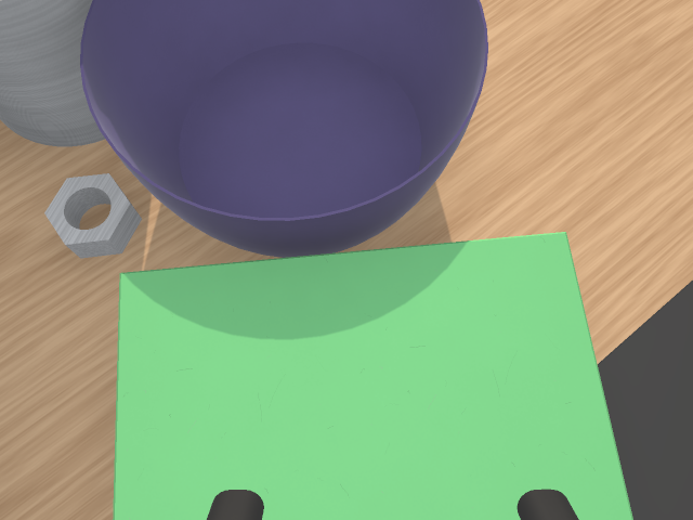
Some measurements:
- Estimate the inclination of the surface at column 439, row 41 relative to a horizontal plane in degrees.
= 79
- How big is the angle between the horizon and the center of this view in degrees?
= 70
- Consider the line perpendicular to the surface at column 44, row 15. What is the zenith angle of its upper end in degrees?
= 90
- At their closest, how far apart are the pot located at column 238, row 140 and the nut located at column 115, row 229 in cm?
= 1.7
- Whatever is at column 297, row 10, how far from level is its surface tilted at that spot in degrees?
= 72
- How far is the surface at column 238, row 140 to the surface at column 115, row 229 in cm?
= 7.2
